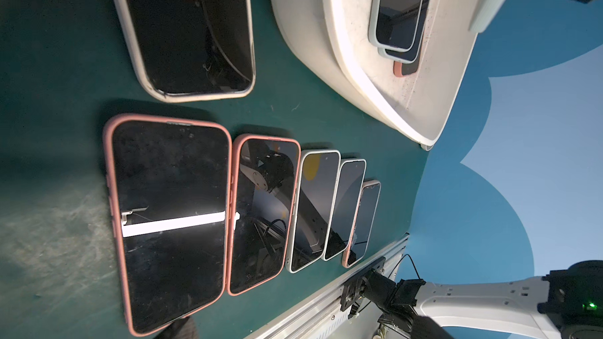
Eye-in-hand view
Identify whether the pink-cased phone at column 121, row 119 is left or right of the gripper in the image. Left, I think.
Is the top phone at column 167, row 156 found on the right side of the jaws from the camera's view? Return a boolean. False
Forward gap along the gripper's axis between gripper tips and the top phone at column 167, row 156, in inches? Around 3.0 in forward.
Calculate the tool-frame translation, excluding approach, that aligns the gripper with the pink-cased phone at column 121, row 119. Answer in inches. Go 3.9 in left and 2.6 in up.
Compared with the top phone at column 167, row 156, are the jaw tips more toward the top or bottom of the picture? The jaw tips are closer to the bottom edge than the top phone at column 167, row 156.
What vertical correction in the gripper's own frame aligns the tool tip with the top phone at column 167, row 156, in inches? Shift 1.7 in up.
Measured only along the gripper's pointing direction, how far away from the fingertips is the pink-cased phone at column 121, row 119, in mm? 63 mm forward.
